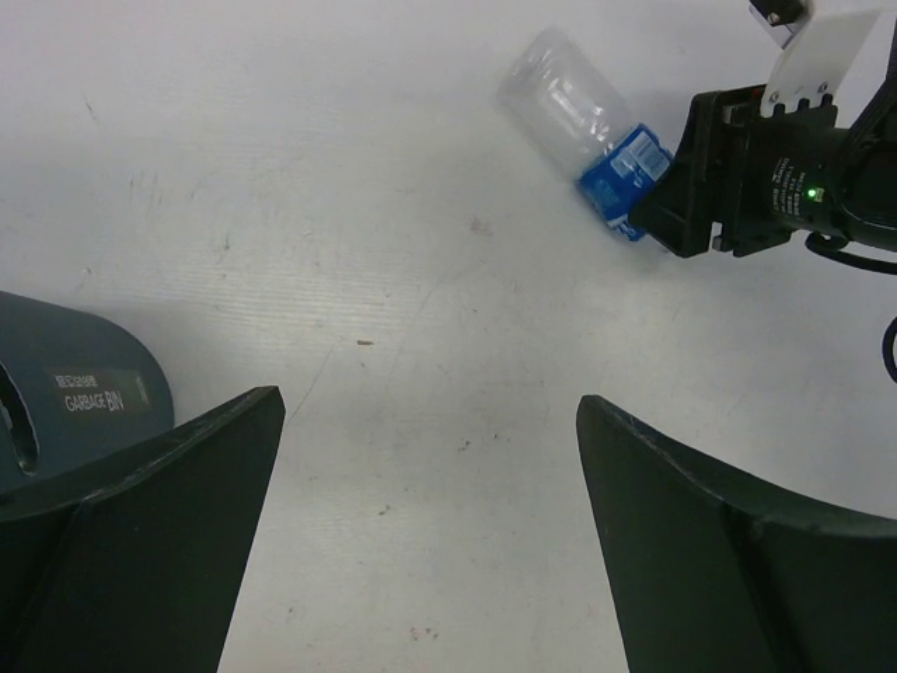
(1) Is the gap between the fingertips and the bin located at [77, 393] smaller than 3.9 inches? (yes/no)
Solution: No.
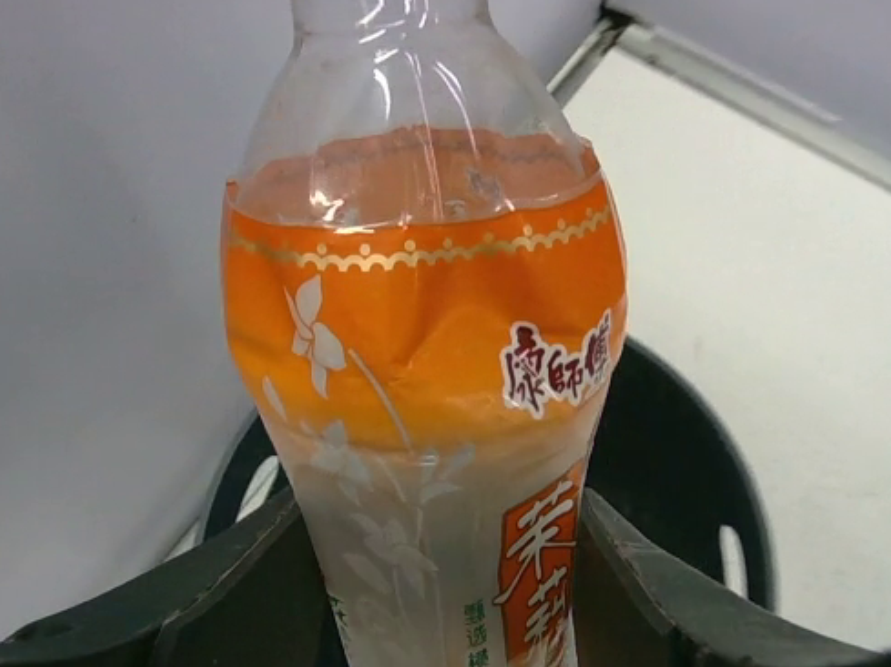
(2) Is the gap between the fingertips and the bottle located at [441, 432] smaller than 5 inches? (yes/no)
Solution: Yes.
